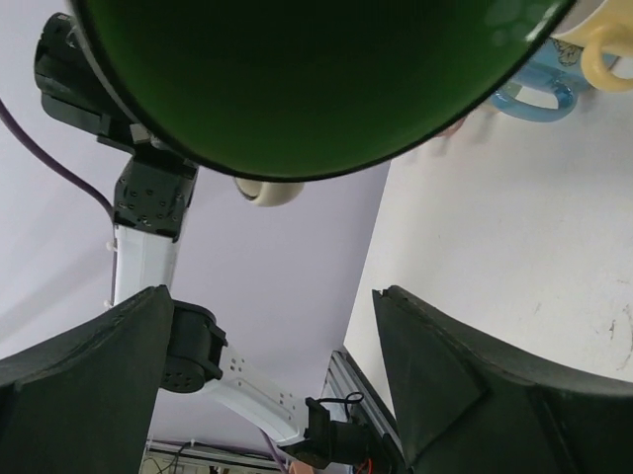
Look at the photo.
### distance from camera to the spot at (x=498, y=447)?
about 7.0 cm

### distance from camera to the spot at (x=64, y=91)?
about 27.5 cm

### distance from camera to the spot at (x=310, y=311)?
about 100.0 cm

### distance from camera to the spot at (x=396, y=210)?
about 81.7 cm

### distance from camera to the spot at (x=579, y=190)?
about 40.6 cm

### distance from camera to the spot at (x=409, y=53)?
about 12.4 cm

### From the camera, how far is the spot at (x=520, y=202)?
about 48.0 cm

